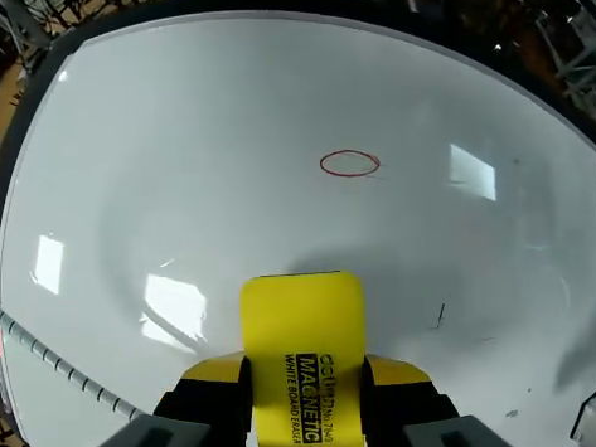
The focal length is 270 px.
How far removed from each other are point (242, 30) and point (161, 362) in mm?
274

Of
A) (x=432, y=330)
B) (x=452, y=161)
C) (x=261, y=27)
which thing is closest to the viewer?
(x=432, y=330)

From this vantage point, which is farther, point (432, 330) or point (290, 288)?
point (432, 330)

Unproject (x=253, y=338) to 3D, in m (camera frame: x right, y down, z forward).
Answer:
(-0.017, 0.043, 0.092)

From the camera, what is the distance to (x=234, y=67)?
0.598 feet

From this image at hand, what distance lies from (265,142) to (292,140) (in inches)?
0.72

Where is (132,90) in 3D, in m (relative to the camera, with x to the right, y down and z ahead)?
(-0.147, -0.122, 0.182)

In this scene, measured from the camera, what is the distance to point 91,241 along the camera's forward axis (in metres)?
0.158

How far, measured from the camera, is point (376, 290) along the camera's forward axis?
5.99 inches

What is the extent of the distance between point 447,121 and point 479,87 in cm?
7.1

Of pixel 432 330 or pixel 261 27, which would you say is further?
pixel 261 27

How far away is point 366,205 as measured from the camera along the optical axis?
0.529ft

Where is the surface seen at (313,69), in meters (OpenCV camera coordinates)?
(0.011, -0.119, 0.181)

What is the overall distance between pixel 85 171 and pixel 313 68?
20.4 centimetres

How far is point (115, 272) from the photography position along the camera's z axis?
0.154 m

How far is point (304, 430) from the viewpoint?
82 millimetres

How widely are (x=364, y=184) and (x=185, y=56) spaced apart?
191 mm

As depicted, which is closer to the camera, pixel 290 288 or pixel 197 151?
pixel 290 288

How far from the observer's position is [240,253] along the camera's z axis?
156mm

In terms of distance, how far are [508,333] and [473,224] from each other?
0.093 metres

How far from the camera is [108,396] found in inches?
5.34

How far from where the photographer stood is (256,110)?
174 mm

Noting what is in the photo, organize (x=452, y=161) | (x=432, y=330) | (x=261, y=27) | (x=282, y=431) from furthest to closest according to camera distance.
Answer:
(x=261, y=27)
(x=452, y=161)
(x=432, y=330)
(x=282, y=431)
